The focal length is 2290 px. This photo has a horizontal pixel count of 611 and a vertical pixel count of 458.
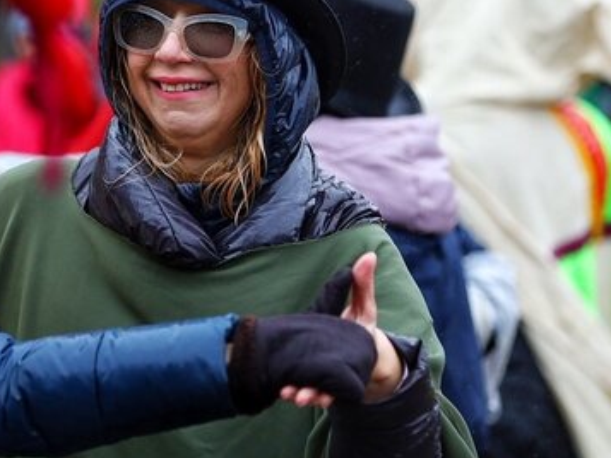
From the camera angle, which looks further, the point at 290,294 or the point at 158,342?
the point at 290,294

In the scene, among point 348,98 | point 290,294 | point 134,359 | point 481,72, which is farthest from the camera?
point 481,72

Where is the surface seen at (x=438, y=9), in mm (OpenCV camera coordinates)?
(387, -639, 6653)

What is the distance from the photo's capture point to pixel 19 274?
3.90 meters

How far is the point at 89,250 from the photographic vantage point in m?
3.84

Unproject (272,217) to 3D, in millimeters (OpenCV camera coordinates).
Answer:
(-54, -18, 3769)

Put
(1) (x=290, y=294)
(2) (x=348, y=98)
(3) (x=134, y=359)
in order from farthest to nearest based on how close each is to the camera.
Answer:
(2) (x=348, y=98) → (1) (x=290, y=294) → (3) (x=134, y=359)

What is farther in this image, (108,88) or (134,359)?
(108,88)

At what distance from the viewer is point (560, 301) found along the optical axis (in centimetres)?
606

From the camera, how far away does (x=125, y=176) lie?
3.79 m

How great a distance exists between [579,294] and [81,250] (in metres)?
2.73

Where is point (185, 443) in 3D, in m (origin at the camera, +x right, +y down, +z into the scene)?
(-0.19, 0.35, 3.73)

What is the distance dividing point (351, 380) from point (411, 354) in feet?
1.27

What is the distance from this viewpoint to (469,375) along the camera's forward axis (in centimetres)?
496

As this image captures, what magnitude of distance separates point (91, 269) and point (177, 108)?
31 centimetres

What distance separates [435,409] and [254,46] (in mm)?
721

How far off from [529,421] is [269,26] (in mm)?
2233

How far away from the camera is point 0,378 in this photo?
2844mm

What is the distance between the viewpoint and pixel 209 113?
12.4 feet

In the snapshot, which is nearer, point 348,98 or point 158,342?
point 158,342

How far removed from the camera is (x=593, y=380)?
5.97 metres

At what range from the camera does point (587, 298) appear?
257 inches

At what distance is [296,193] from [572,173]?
2719 mm
